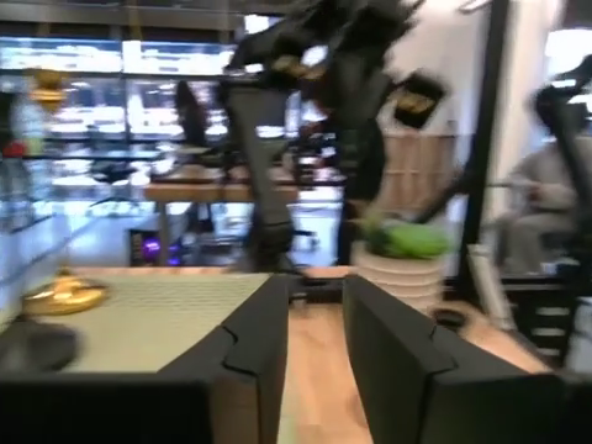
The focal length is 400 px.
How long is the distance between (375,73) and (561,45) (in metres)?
3.662

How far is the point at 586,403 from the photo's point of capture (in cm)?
3.6

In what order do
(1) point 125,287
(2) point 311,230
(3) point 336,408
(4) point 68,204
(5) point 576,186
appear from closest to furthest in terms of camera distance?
(1) point 125,287 → (3) point 336,408 → (5) point 576,186 → (2) point 311,230 → (4) point 68,204

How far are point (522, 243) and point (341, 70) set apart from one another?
2.436 m

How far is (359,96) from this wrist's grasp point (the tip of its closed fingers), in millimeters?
314

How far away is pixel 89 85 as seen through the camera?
4.335 metres

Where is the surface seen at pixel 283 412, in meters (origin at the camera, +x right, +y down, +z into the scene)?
(-0.015, 0.213, 0.442)

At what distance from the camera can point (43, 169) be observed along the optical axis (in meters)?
4.286

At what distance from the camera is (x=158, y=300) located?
36.3cm

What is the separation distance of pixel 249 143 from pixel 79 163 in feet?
14.296

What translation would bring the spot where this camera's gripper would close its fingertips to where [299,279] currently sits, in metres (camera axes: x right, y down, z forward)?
(-0.001, 0.087, 0.643)

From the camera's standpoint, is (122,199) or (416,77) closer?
(416,77)

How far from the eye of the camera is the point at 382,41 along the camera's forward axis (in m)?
0.409

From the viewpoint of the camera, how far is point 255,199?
668 millimetres

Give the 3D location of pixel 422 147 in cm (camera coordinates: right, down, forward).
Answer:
(151.2, -89.5, 485.5)

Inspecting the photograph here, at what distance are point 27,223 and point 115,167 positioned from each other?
1122mm

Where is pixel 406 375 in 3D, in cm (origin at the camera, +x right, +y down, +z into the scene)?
(1.8, 2.6, 6.7)

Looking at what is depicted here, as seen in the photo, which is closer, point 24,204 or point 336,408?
point 336,408

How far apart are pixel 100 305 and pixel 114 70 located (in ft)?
15.463

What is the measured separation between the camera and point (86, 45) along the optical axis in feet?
14.008

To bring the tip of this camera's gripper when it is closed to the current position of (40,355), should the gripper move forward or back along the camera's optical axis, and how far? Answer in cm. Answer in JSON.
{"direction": "forward", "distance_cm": 14.2}

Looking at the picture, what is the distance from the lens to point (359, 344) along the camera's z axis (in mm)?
90

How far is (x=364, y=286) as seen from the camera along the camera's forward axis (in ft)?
0.321

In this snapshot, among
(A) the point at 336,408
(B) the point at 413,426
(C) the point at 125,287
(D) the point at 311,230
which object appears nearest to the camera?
(B) the point at 413,426

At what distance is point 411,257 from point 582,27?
3610mm

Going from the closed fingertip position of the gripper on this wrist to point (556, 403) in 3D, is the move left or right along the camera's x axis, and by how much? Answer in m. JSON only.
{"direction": "right", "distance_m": 0.017}

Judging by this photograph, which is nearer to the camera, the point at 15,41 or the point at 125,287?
the point at 125,287
